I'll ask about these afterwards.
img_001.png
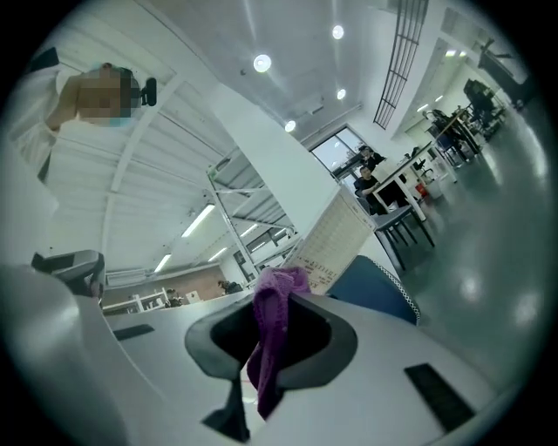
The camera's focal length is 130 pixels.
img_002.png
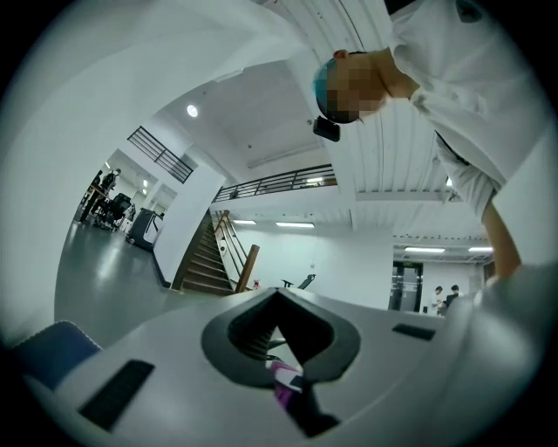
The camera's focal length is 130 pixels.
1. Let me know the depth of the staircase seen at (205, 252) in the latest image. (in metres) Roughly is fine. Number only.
2.8
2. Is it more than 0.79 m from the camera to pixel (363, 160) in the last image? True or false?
true
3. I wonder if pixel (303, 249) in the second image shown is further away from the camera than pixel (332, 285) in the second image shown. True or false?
true
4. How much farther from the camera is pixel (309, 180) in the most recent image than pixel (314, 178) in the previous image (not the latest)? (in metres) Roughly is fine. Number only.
2.7
